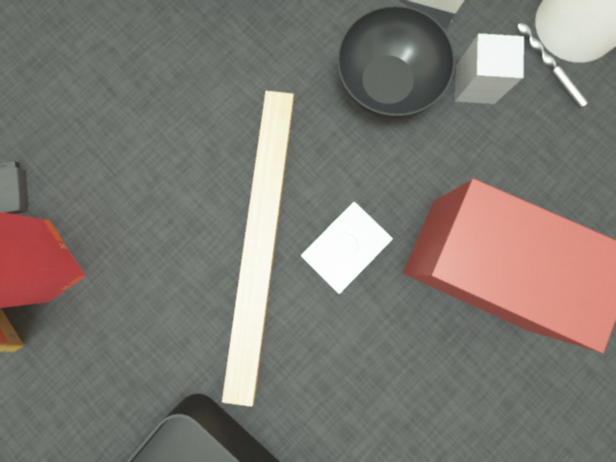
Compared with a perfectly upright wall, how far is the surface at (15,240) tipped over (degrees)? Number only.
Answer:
0
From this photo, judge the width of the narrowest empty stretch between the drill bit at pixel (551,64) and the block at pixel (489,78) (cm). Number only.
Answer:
3.6
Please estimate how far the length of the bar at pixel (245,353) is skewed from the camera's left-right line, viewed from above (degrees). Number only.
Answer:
83
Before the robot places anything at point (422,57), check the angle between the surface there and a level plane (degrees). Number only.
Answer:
37
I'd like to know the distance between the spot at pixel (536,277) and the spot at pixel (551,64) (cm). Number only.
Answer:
20.7
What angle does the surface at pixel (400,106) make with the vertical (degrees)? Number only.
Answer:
58
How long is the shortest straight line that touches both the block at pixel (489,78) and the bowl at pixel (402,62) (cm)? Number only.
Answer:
1.3
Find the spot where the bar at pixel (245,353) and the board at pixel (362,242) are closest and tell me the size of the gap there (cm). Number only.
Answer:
2.3
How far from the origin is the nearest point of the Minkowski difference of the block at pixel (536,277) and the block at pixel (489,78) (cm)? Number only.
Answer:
9.1
